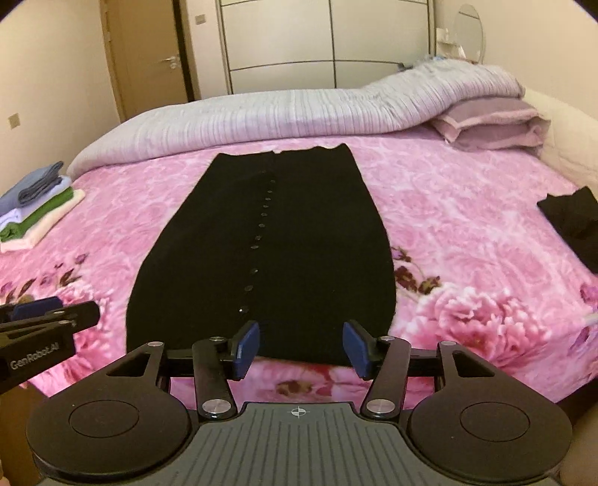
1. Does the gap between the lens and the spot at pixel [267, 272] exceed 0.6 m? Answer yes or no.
no
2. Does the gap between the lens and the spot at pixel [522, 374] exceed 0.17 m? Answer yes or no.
yes
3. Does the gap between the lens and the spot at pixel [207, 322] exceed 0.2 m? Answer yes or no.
yes
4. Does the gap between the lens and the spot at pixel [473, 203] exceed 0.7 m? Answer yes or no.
no
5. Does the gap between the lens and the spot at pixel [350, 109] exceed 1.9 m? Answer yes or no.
no
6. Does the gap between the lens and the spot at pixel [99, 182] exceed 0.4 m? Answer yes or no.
yes
